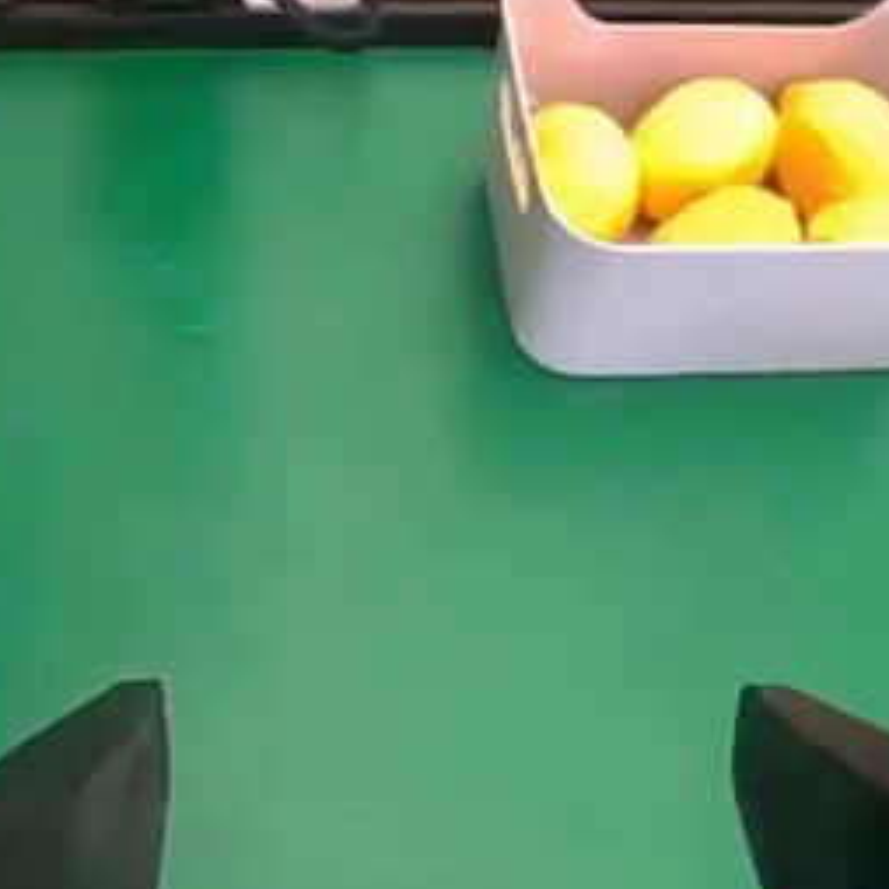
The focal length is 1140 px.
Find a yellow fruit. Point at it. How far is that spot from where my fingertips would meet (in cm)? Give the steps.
Where the fingertips would meet: pixel (453, 735), depth ≈ 10.9 cm
Yellow fruit: pixel (705, 134), depth ≈ 43.9 cm
Forward = object depth − fingertip depth = 43.9 − 10.9 = 33.0 cm
Right of the fingertips ≈ 13.0 cm
Down from the fingertips ≈ -17.7 cm
Total distance = √(forward² + right² + down²) = √(33.0² + 13.0² + (-17.7)²) = 39.6 cm
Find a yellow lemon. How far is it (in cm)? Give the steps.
Position in the image: (736, 215)
Opposite edges: (677, 215), (792, 215)
Apparent size = 792 − 677 = 115 px
Actual size ≈ 4.2 cm
Distance from the camera = focal length × actual size / apparent size = 1140 × 4.2 / 115 = 41.6 cm
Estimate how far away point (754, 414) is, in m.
0.438
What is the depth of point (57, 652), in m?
0.370
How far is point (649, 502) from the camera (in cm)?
41.6
